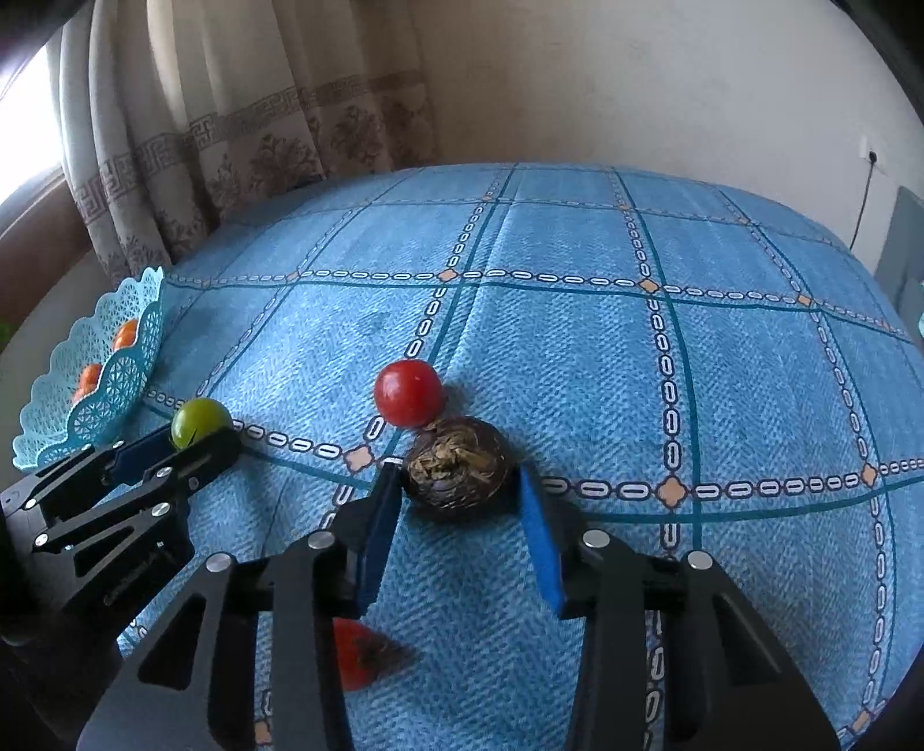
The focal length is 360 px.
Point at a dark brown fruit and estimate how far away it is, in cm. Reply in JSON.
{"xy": [457, 465], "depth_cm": 11.6}
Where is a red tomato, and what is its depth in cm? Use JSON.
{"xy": [409, 389], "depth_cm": 13.9}
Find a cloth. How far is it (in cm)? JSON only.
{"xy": [697, 366], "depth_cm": 14.7}
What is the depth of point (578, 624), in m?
0.09
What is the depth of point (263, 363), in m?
0.19
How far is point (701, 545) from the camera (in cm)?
9.7
